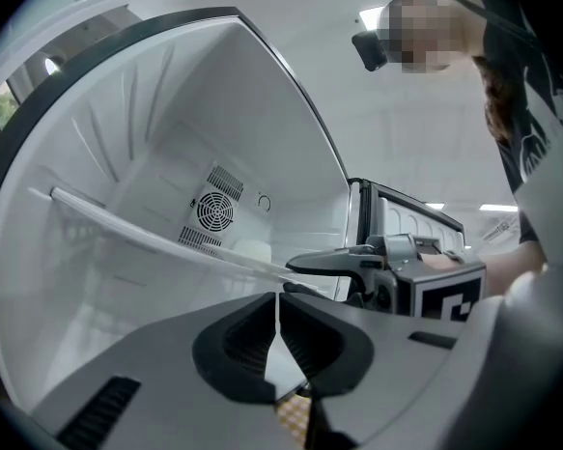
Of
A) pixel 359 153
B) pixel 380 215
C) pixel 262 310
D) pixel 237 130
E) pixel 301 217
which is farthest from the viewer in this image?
pixel 359 153

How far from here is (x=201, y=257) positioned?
0.105 m

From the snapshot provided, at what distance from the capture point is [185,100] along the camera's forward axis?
17.0 centimetres

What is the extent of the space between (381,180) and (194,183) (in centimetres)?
403.8

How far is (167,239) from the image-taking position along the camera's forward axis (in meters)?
0.212

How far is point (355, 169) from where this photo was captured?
3.137 m

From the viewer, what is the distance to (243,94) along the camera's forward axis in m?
0.167

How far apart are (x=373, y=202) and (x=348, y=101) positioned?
2.731 metres

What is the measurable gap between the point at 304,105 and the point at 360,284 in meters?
0.243

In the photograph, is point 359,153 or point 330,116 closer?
point 330,116

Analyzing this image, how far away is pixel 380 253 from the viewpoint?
14.6cm

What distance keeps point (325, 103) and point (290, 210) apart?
269.8 centimetres

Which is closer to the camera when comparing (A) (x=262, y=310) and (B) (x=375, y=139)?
(A) (x=262, y=310)

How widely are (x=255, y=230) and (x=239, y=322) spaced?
12.22 inches

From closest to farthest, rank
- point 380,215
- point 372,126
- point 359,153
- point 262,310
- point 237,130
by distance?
point 262,310 < point 237,130 < point 380,215 < point 372,126 < point 359,153

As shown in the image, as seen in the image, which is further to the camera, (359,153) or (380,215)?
(359,153)

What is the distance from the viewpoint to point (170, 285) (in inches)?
8.34

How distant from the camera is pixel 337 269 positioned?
0.508 feet

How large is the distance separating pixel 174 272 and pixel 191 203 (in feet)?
0.439

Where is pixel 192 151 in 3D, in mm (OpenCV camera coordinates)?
(-173, -146, 239)

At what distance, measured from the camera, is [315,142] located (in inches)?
9.13

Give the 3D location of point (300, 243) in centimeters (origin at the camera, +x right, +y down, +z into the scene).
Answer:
(4.5, 4.4, 33.7)

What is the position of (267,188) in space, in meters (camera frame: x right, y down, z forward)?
(-0.036, -0.099, 0.389)
